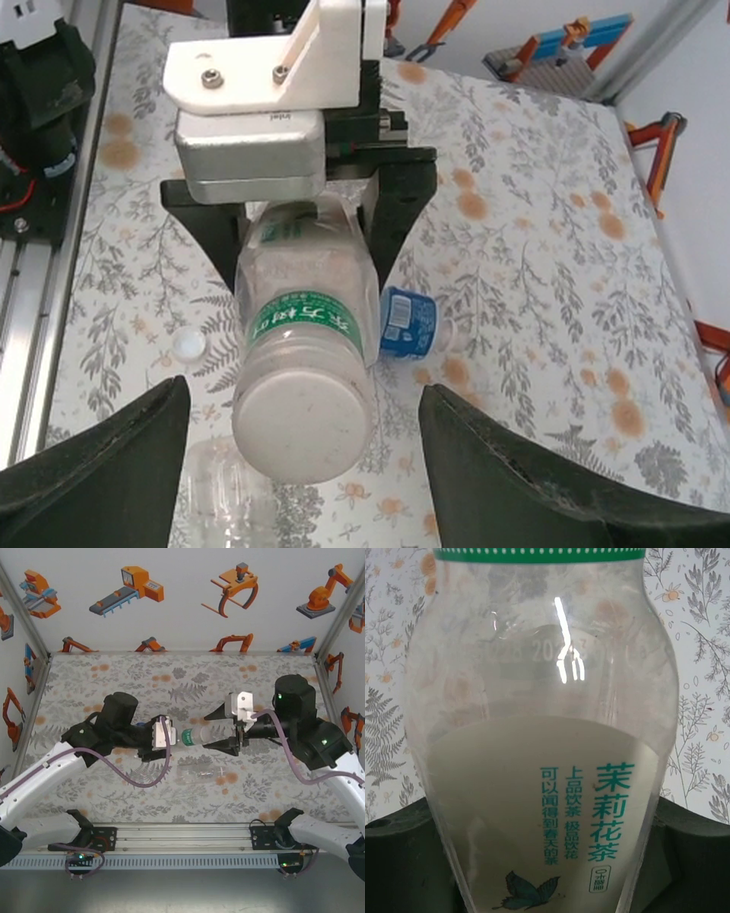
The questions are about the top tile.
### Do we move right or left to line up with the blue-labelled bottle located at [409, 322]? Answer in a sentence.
The blue-labelled bottle located at [409, 322] is positioned to the gripper's right.

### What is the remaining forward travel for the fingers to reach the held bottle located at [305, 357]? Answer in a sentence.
Along the gripper's pointing direction, the held bottle located at [305, 357] lies ahead of the fingertips by 1.5 centimetres.

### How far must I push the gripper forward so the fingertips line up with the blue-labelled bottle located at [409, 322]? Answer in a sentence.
The fingertips would draw level with the blue-labelled bottle located at [409, 322] after a forward move of 25.5 centimetres.

